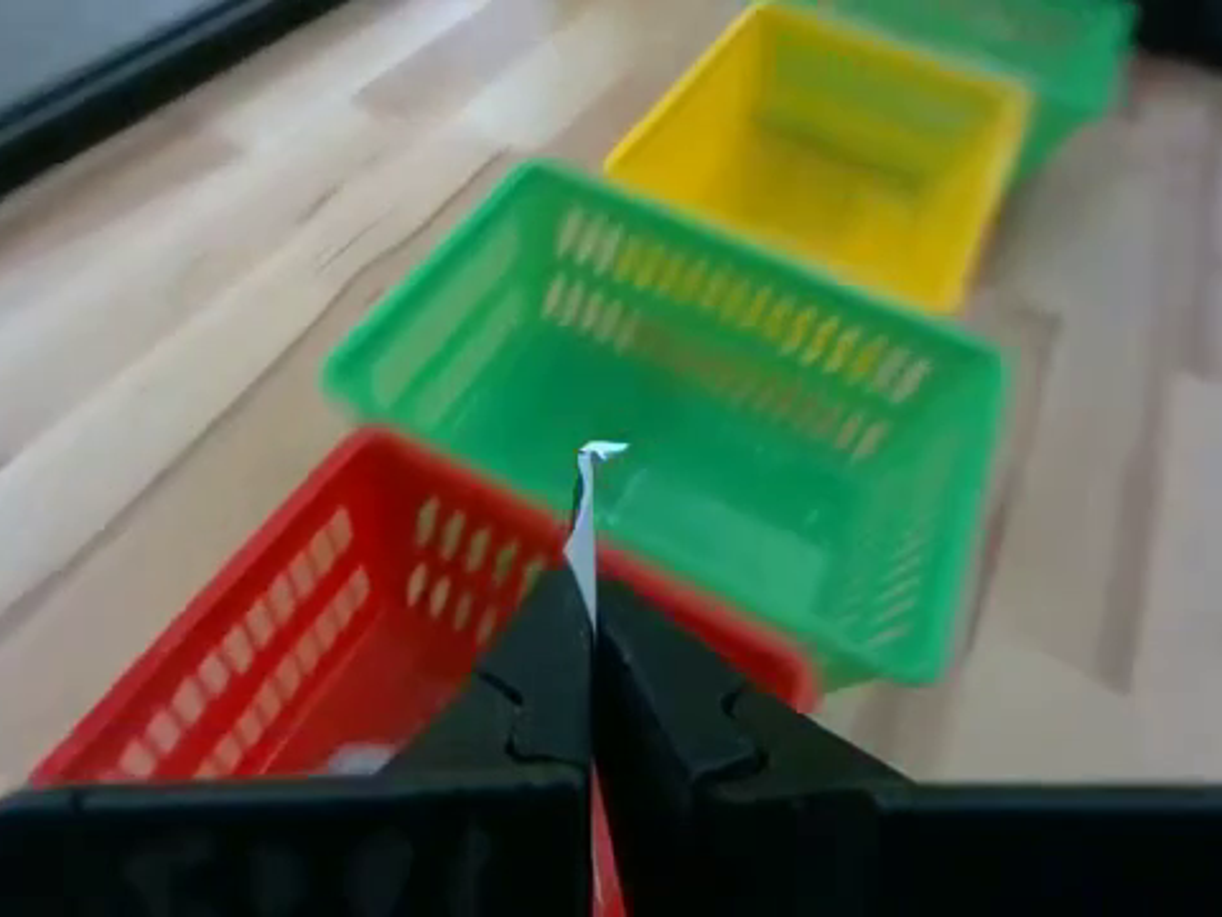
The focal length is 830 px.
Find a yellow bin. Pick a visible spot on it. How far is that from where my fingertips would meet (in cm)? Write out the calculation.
Where the fingertips would meet: pixel (595, 609), depth ~ 11.0 cm
Yellow bin: pixel (836, 143), depth ~ 35.1 cm
Forward = object depth - fingertip depth = 35.1 - 11.0 = 24.1 cm
Right of the fingertips ~ 12.6 cm
Down from the fingertips ~ -15.7 cm
Total distance = sqrt(forward**2 + right**2 + down**2) = sqrt(24.1**2 + 12.6**2 + (-15.7)**2) = 31.4 cm
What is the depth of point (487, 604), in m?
0.204
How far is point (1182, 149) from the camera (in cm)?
40.9
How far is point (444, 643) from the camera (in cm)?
21.6
